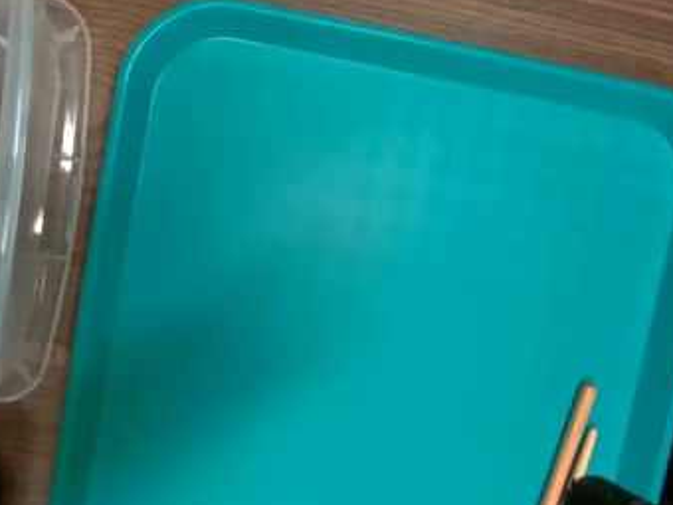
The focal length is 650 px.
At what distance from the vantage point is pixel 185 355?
0.310m

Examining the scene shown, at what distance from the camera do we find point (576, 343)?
35.0 cm

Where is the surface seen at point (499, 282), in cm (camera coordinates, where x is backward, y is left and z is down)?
(-34.0, -8.2, 1.5)

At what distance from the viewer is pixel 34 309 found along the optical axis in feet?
0.960

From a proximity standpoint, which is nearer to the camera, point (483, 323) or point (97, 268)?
point (97, 268)

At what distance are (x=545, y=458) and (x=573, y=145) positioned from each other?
0.534 ft

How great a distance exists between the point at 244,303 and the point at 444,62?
151 mm

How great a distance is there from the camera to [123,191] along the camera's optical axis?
29.6 cm

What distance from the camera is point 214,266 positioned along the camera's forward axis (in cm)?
31.1

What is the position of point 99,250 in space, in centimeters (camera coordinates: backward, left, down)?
(-29.1, 11.1, -0.1)

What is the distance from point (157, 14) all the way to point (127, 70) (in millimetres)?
35

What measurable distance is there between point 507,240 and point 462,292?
35 mm

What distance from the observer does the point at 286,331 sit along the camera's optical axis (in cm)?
32.0

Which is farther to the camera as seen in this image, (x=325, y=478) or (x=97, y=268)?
(x=325, y=478)

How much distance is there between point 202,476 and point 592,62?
0.288 m

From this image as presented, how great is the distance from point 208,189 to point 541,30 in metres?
0.185

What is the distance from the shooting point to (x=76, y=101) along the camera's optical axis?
0.956ft

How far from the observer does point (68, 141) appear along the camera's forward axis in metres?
0.292

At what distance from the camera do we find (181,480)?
0.313 meters

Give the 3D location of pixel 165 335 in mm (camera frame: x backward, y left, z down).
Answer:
(-308, 84, 41)

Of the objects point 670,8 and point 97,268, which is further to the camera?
point 670,8
